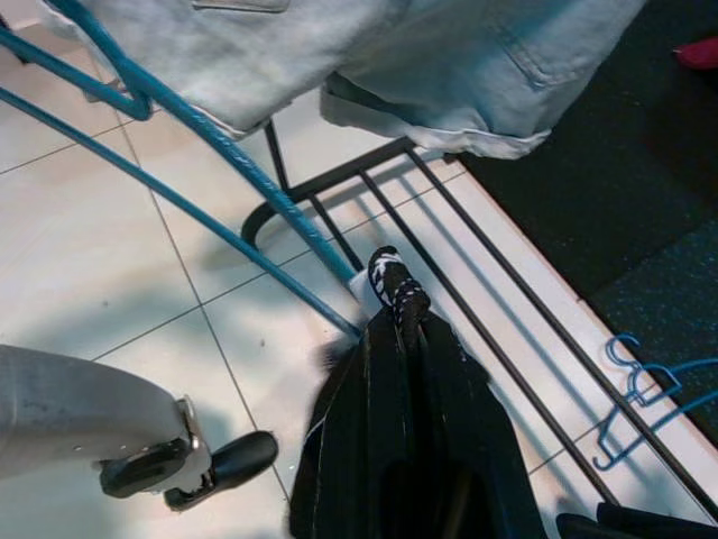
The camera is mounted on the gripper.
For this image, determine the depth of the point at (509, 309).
79.1 cm

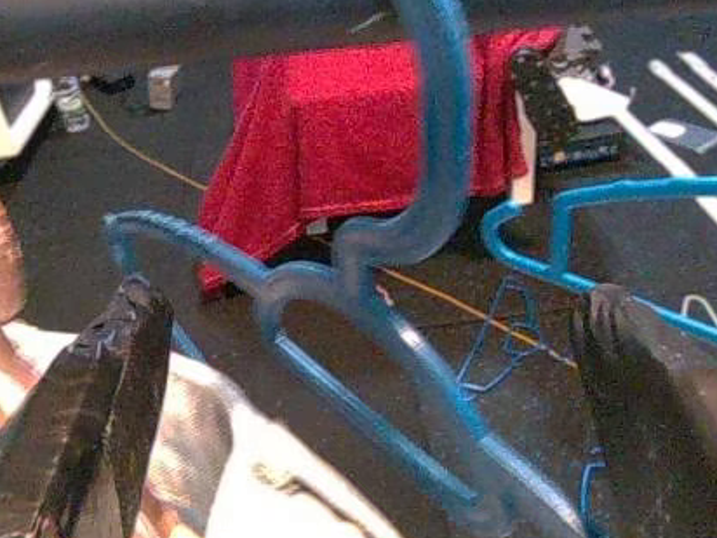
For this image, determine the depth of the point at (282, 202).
121.0 cm

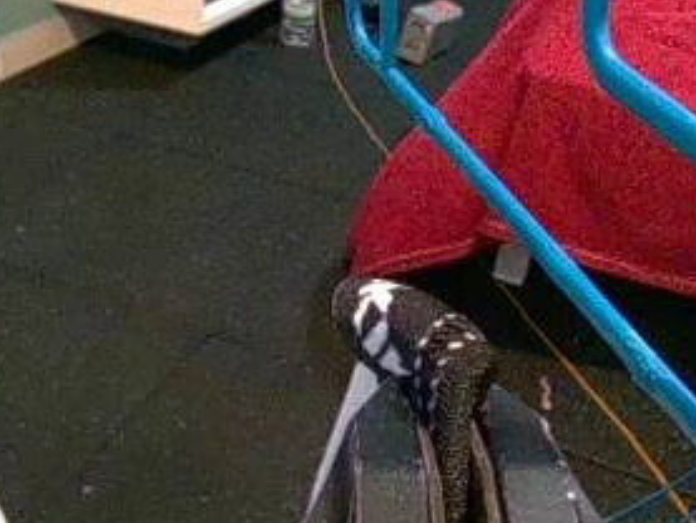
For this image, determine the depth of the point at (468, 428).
8.6 cm

